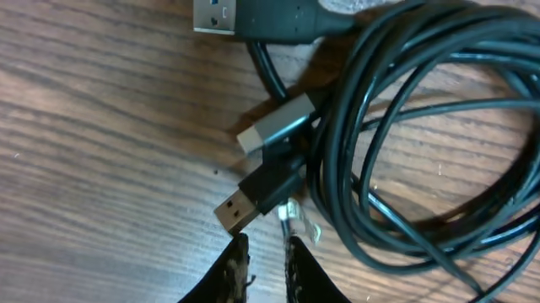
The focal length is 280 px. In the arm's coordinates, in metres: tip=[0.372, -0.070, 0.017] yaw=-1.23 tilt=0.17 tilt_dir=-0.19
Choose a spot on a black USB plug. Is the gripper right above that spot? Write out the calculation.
Black USB plug: pixel (238, 209)
Spot straight below the gripper: (263, 211)
Offset right in the image ≈ -0.010 m
Offset up in the image ≈ 0.011 m
Image right, in the arm's axes = (cos(yaw), sin(yaw)) = (cos(-1.23), sin(-1.23)) = (0.334, -0.942)
Image up, in the arm's axes = (-sin(yaw), cos(yaw)) = (0.942, 0.334)
Move = offset right · image right + offset up · image up = -0.010 · (0.334, -0.942) + 0.011 · (0.942, 0.334) = (0.007, 0.013) m
Goal = tip + move = (0.372, -0.070) + (0.007, 0.013) = (0.379, -0.057) m
Length of the move = √(0.007² + 0.013²) = 0.015 m
Lined up (within 0.02 m)? 0.015 < 0.02, so yes
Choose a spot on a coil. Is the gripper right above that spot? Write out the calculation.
Coil: pixel (405, 126)
Spot straight below the gripper: (263, 211)
Offset right in the image ≈ 0.058 m
Offset up in the image ≈ 0.038 m
Image right, in the arm's axes = (cos(yaw), sin(yaw)) = (cos(-1.23), sin(-1.23)) = (0.334, -0.942)
Image up, in the arm's axes = (-sin(yaw), cos(yaw)) = (0.942, 0.334)
Move = offset right · image right + offset up · image up = 0.058 · (0.334, -0.942) + 0.038 · (0.942, 0.334) = (0.055, -0.042) m
Goal = tip + move = (0.372, -0.070) + (0.055, -0.042) = (0.427, -0.112) m
Length of the move = √(0.055² + (-0.042)²) = 0.069 m
Lined up (within 0.02 m)? 0.069 ≥ 0.02, so no
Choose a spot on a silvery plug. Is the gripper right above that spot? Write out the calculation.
Silvery plug: pixel (274, 126)
Spot straight below the gripper: (263, 211)
Offset right in the image ≈ 0.004 m
Offset up in the image ≈ 0.040 m
Image right, in the arm's axes = (cos(yaw), sin(yaw)) = (cos(-1.23), sin(-1.23)) = (0.334, -0.942)
Image up, in the arm's axes = (-sin(yaw), cos(yaw)) = (0.942, 0.334)
Move = offset right · image right + offset up · image up = 0.004 · (0.334, -0.942) + 0.040 · (0.942, 0.334) = (0.039, 0.010) m
Goal = tip + move = (0.372, -0.070) + (0.039, 0.010) = (0.411, -0.060) m
Length of the move = √(0.039² + 0.010²) = 0.040 m
Lined up (within 0.02 m)? 0.040 ≥ 0.02, so no
